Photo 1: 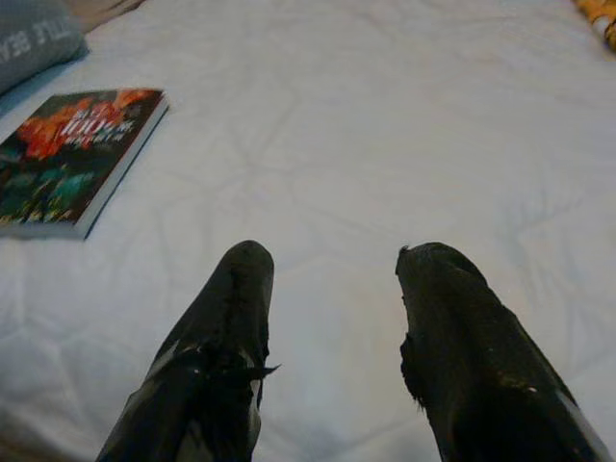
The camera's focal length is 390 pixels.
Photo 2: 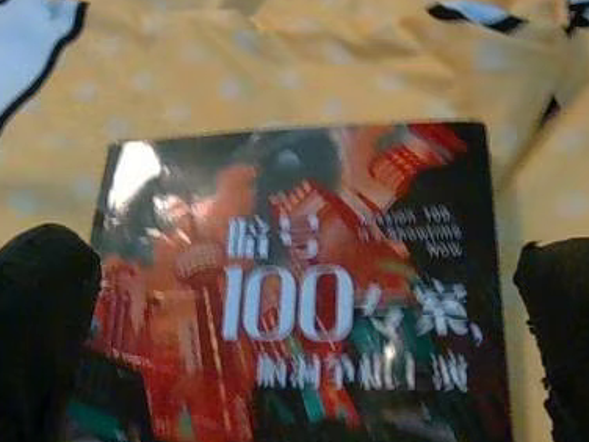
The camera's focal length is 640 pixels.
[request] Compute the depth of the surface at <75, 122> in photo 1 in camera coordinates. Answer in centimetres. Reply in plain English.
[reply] It's about 41.3 cm away.
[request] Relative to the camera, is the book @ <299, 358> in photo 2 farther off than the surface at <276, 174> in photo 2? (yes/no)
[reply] no
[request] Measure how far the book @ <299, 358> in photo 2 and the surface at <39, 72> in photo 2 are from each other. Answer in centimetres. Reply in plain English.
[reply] It comes to 18.1 cm.
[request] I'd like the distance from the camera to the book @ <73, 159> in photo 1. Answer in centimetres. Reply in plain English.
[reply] Roughly 36.7 cm.
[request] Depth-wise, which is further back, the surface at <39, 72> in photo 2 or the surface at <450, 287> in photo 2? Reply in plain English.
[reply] The surface at <39, 72> in photo 2 lies farther out.
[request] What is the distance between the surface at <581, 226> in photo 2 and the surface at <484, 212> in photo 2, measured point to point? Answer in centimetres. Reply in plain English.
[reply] Around 3.3 cm, point to point.
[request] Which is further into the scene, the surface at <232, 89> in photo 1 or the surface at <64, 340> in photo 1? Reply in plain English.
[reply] The surface at <232, 89> in photo 1 is farther.
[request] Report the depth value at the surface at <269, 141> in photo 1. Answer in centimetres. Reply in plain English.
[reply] Roughly 37.9 cm.
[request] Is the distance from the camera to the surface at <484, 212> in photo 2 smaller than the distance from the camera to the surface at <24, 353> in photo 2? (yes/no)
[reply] no
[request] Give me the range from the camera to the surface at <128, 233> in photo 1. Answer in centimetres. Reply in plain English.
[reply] 31.3 cm, roughly.
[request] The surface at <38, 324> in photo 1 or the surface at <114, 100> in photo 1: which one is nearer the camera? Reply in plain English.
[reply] Going with the surface at <38, 324> in photo 1.
